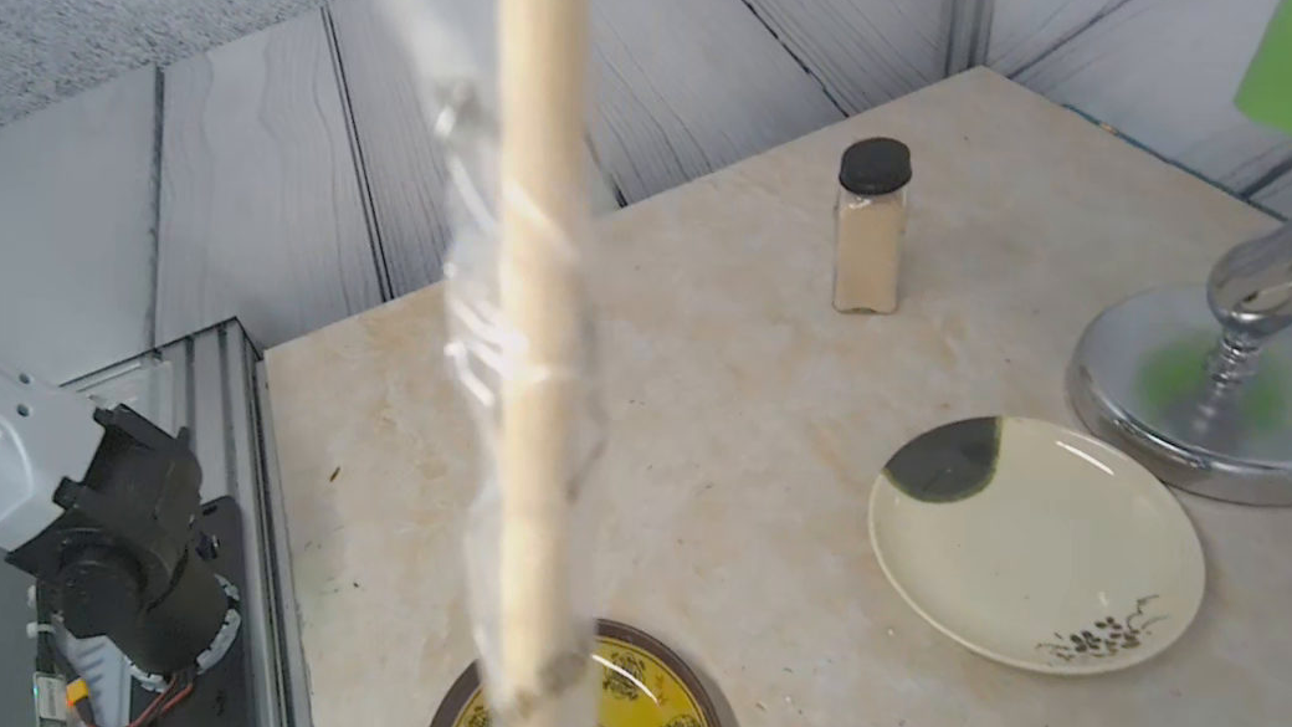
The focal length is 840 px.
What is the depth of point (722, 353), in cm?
58.4
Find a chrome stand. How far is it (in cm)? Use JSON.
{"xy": [1231, 411], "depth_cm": 44.7}
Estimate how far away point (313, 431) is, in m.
0.61
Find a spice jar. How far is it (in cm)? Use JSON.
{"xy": [871, 231], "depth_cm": 54.0}
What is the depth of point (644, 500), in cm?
51.3
